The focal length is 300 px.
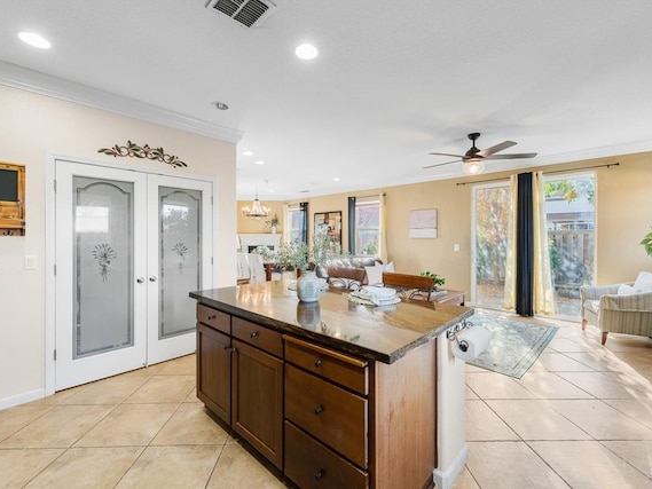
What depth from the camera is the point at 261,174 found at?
631cm

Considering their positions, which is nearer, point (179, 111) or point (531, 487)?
point (531, 487)

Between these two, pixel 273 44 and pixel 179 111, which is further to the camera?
pixel 179 111

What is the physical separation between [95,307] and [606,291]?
20.4 feet

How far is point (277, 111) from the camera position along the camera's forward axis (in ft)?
10.4

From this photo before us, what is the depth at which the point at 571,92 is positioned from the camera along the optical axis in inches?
108

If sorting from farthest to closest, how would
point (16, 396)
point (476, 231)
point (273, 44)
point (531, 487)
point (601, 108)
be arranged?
point (476, 231), point (601, 108), point (16, 396), point (273, 44), point (531, 487)

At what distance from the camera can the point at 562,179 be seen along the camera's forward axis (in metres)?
4.95

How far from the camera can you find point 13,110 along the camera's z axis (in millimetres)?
2406

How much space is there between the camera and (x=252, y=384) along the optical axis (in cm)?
179

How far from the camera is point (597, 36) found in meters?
1.99

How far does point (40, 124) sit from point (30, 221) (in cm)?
82

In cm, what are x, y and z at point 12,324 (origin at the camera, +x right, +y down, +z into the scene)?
(-252, 64, 242)

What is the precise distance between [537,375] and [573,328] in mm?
2158

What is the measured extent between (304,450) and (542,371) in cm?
287

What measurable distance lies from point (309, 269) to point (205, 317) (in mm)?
850

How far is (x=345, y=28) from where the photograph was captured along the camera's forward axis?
1.91m

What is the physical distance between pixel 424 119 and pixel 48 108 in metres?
3.56

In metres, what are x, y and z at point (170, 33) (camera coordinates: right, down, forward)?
(-1.01, -1.37, 1.96)

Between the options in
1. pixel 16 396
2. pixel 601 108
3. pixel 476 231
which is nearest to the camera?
pixel 16 396

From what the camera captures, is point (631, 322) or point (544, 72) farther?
point (631, 322)

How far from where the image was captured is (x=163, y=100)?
114 inches

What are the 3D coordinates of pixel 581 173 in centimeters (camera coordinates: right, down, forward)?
(395, -110, 475)
